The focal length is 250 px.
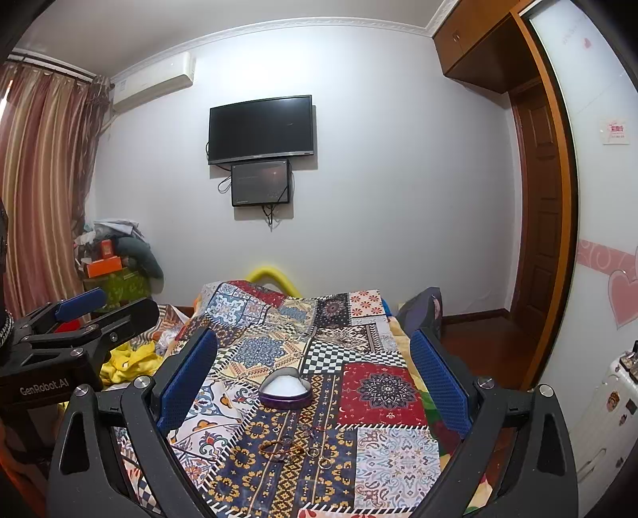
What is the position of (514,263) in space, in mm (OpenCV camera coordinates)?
(1758, 0, 1586)

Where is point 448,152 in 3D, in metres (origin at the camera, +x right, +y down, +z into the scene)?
(1.012, -0.814, 1.473)

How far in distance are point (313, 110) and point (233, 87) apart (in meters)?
0.645

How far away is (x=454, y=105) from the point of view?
1378 mm

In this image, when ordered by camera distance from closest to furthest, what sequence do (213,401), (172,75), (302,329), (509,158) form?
(213,401) < (302,329) < (172,75) < (509,158)

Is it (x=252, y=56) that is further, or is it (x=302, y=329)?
(x=252, y=56)

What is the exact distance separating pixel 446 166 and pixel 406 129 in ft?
1.290

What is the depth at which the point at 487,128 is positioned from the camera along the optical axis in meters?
1.393

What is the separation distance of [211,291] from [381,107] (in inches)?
62.45

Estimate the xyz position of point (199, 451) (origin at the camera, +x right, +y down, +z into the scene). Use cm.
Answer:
(-16.6, 27.9, 25.8)

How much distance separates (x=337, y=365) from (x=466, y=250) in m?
1.619

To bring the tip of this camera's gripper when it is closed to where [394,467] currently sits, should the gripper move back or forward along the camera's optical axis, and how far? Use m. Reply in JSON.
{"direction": "forward", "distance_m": 0.106}

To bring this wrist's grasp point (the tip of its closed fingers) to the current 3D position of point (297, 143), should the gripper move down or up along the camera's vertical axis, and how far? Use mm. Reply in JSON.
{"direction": "up", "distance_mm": 808}

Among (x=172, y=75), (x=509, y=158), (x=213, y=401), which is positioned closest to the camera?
(x=213, y=401)

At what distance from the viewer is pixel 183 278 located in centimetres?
175.2

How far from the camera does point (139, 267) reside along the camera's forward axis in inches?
62.06

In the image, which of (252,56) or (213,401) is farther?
(252,56)

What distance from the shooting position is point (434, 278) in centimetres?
168.6

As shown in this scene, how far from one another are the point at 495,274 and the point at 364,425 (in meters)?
1.995

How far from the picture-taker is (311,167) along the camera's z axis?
1550 millimetres

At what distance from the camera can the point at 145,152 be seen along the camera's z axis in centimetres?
153.7

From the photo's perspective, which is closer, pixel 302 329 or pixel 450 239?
pixel 302 329

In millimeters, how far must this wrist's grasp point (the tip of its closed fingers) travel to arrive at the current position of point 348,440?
294

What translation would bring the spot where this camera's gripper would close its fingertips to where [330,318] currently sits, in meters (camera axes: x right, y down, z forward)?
(0.074, 0.172, 0.790)

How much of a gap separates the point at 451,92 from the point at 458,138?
0.406m

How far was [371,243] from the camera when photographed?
1.645 m

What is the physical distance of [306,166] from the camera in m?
1.550
